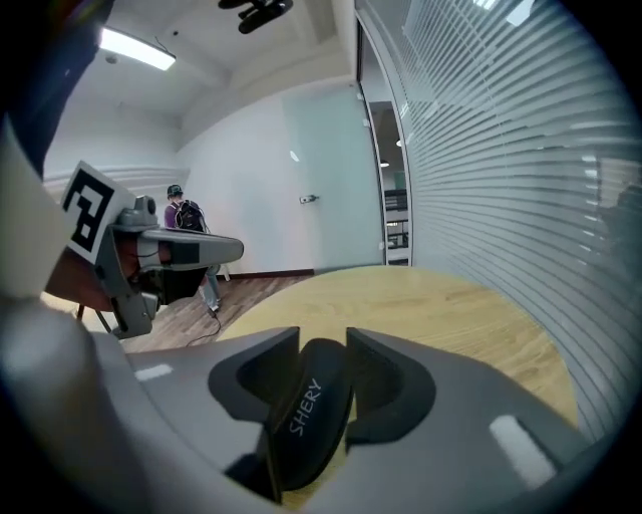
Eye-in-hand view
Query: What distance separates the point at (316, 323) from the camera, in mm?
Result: 286 millimeters
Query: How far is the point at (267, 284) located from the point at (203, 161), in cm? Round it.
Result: 207 centimeters
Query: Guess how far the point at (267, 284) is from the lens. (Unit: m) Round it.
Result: 1.96 meters
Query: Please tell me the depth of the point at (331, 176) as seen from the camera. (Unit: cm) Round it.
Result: 147 centimeters
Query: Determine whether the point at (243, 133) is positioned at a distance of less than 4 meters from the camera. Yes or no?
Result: yes
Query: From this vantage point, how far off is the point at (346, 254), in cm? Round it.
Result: 175 centimeters
